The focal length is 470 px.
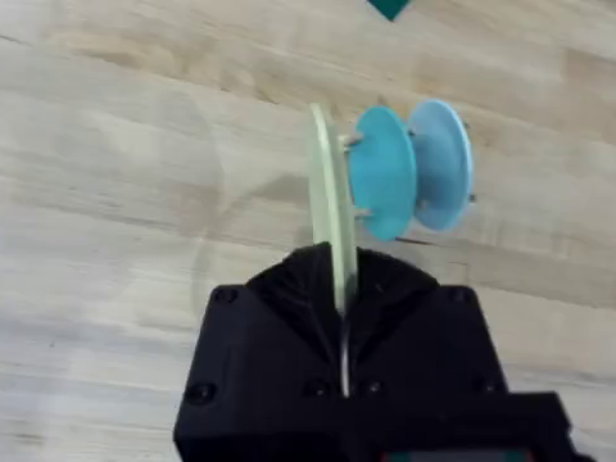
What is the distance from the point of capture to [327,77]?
0.450 meters

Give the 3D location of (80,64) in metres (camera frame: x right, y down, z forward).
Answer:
(-0.197, -0.145, 0.420)

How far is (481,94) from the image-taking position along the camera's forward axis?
1.553 ft

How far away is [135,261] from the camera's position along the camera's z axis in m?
0.434

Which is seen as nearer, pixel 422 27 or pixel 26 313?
pixel 26 313

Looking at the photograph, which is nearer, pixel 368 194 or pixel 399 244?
pixel 368 194

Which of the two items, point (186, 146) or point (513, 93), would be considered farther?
point (513, 93)

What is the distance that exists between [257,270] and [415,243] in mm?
160

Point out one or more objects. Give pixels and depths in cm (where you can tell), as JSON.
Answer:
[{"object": "cream plate", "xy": [327, 193]}, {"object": "teal plate", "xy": [381, 172], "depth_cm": 39.5}]

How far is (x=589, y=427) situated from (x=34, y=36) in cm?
68.1

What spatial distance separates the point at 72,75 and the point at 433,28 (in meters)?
0.339

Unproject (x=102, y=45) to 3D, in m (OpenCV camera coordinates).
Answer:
(-0.180, -0.163, 0.421)

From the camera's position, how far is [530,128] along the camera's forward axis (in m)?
0.484

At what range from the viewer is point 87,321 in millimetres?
432

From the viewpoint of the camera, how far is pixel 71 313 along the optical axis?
0.429 m

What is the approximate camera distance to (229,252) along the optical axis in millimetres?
445

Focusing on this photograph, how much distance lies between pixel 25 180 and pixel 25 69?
9.4 centimetres

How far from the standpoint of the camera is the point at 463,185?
1.183 ft
